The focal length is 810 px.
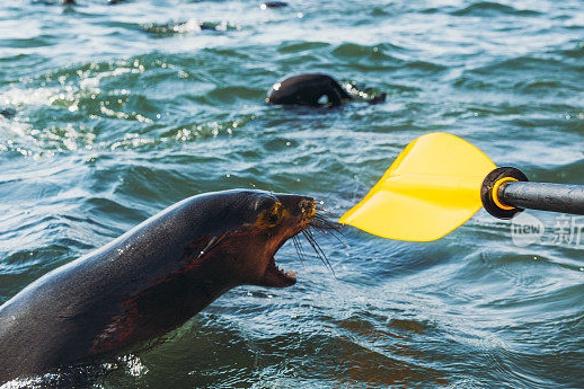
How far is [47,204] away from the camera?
19.4ft

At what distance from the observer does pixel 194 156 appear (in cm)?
724

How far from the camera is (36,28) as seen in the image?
15.9 metres

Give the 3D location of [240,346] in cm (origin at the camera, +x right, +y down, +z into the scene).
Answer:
(-25, 73, 388)

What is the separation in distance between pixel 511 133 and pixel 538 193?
592 cm

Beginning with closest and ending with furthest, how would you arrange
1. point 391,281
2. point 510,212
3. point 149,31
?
point 510,212
point 391,281
point 149,31

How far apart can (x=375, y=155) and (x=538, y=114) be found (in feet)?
8.85

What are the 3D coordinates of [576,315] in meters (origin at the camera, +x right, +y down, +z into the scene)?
(1.52, 0.64, 4.24)

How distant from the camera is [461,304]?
4.45m

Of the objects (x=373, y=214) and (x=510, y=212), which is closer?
(x=510, y=212)

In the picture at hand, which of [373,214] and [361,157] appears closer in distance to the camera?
[373,214]

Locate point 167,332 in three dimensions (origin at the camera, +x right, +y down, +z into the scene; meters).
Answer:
(-0.56, 0.62, 3.63)

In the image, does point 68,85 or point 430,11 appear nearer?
point 68,85

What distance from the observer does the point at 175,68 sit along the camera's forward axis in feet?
36.2

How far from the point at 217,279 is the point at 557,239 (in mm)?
2774

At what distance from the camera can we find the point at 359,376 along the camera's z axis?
3612mm

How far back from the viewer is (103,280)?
11.4 feet

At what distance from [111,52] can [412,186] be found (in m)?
9.99

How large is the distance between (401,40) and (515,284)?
33.5 ft

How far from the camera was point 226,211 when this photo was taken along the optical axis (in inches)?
148

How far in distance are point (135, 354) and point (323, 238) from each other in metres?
2.10

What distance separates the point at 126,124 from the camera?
8581 mm

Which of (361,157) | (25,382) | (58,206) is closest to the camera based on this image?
(25,382)
